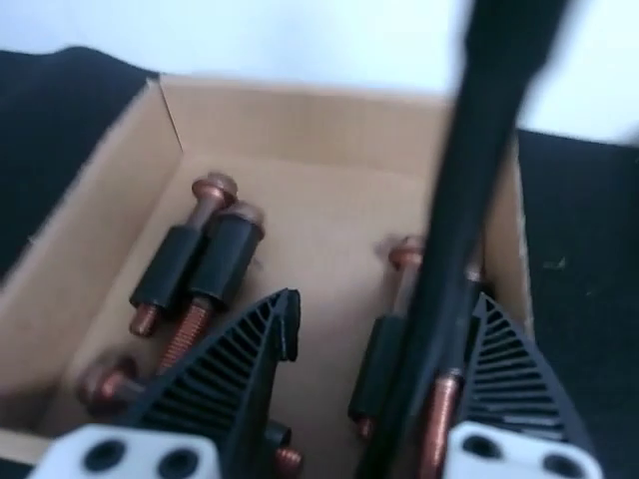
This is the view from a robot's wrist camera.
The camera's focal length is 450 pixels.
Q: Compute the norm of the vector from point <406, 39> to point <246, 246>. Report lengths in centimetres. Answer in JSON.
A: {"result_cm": 10.8}
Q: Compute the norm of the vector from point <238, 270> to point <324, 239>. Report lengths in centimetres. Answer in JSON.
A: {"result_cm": 3.5}
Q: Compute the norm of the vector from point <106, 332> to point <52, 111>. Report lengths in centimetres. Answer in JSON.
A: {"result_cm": 13.2}
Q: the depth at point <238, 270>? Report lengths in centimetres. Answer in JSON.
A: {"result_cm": 15.6}
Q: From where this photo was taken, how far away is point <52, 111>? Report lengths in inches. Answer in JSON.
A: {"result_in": 8.9}
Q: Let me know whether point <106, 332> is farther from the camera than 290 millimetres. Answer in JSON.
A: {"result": false}
